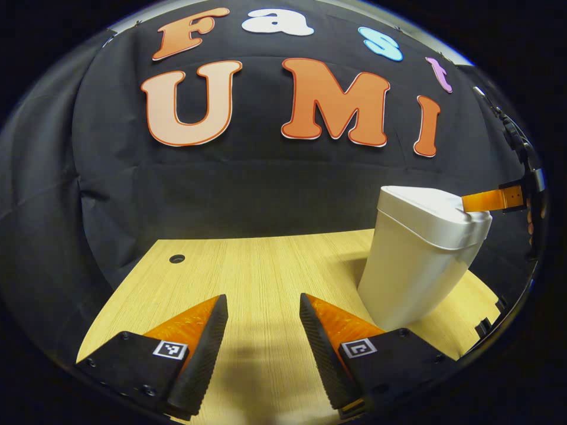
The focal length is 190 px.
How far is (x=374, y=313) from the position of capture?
326mm

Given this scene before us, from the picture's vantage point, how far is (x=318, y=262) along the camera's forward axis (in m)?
0.533

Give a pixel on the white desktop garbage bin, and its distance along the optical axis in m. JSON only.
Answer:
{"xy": [409, 271], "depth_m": 0.249}

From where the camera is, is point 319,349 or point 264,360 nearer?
point 319,349

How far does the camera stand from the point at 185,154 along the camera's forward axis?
46.8 centimetres

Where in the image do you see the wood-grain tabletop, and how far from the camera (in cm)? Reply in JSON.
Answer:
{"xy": [249, 277], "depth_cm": 45.7}

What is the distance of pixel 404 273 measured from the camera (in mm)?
260

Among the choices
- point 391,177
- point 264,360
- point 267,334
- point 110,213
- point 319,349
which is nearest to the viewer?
point 319,349

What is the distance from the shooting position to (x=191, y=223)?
0.572m

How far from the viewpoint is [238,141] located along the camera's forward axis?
1.577ft

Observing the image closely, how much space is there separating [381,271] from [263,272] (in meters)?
0.300

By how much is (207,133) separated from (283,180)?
0.900 feet

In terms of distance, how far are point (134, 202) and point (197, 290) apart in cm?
40.0

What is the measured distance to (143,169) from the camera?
453 mm

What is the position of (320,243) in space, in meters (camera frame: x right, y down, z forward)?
(0.128, 0.119, 0.631)

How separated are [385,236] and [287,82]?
20.02 inches

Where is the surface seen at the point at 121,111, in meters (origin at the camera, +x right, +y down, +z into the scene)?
(-0.476, -0.366, 0.332)

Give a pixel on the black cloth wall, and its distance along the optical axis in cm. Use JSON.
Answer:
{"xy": [249, 189], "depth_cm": 55.4}

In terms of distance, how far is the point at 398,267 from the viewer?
27.9 cm

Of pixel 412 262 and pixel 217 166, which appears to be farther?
pixel 217 166
